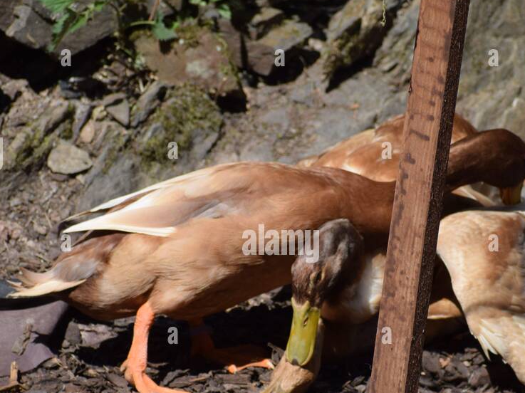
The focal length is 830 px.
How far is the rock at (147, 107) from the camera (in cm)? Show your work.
Edge pixels: (162, 82), (129, 127)
Actual span ≈ 39.8 cm
Span in the image = √((162 - 129)² + (127 - 82)²) = 56 px
Distance = focal length × actual span / span in the image = 830 × 39.8 / 56 = 589.9 cm
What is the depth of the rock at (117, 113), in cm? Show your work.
Edge pixels: (123, 99), (123, 126)
Actual span ≈ 19.6 cm
Span in the image = 126 - 99 = 27 px
Distance = focal length × actual span / span in the image = 830 × 19.6 / 27 = 602.5 cm
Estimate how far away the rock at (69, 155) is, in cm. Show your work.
Edge pixels: (46, 160), (92, 160)
Actual span ≈ 32.4 cm
Span in the image = 92 - 46 = 46 px
Distance = focal length × actual span / span in the image = 830 × 32.4 / 46 = 584.6 cm
